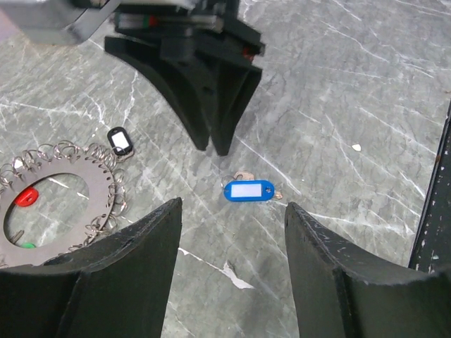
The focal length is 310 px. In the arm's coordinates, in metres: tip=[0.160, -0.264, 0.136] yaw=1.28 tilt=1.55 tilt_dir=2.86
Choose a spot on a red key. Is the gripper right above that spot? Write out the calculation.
Red key: at (27, 197)
Going straight down, the gripper lands at: (255, 285)
Offset right in the image ≈ -0.244 m
Offset up in the image ≈ 0.095 m
Image right, in the arm's axes = (cos(yaw), sin(yaw)) = (cos(1.28), sin(1.28)) = (0.287, 0.958)
Image up, in the arm's axes = (-sin(yaw), cos(yaw)) = (-0.958, 0.287)
Move = offset right × image right + offset up × image up = -0.244 × (0.287, 0.958) + 0.095 × (-0.958, 0.287) = (-0.161, -0.206) m
New position = tip + move = (0.160, -0.264) + (-0.161, -0.206) = (-0.001, -0.470) m
Length of the move = √((-0.161)² + (-0.206)²) = 0.261 m
Lined up (within 0.02 m)? 0.261 ≥ 0.02, so no
